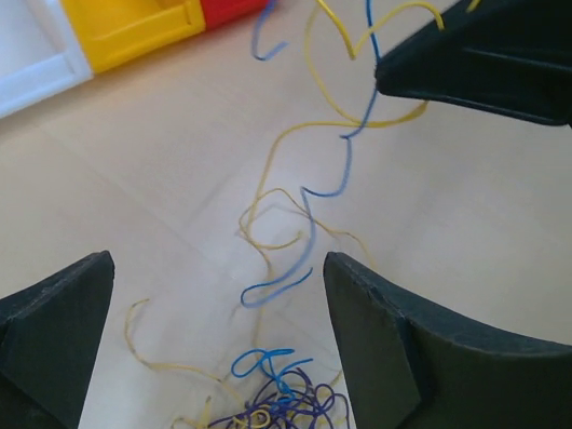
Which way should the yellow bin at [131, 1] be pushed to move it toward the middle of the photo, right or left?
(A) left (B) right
B
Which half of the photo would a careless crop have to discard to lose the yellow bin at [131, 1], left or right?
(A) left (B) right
A
